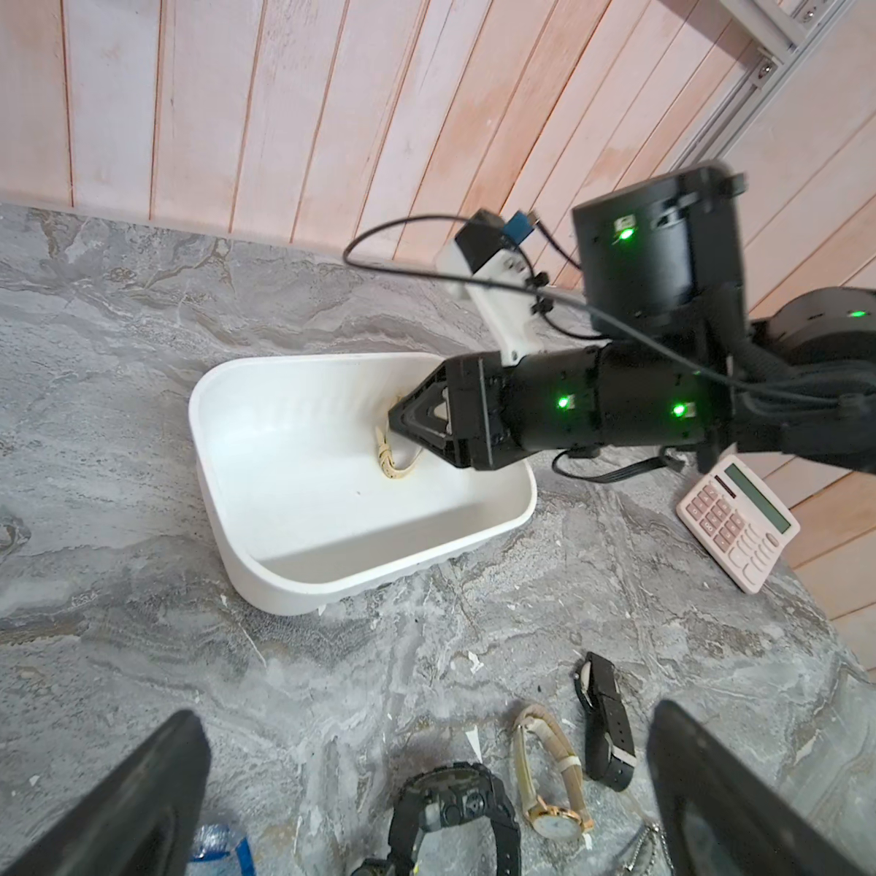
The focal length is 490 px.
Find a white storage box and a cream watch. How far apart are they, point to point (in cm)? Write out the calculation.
White storage box: pixel (320, 527), depth: about 34.9 cm
Cream watch: pixel (558, 823), depth: about 29.5 cm
Gap across the image: about 22.2 cm
Depth gap = 34.9 - 29.5 = 5.4 cm
Total distance = sqrt(gap across the image^2 + depth gap^2) = sqrt(22.2^2 + 5.4^2) = 22.8 cm
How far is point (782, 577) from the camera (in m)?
0.60
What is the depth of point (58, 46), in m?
0.36
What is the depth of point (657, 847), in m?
0.33
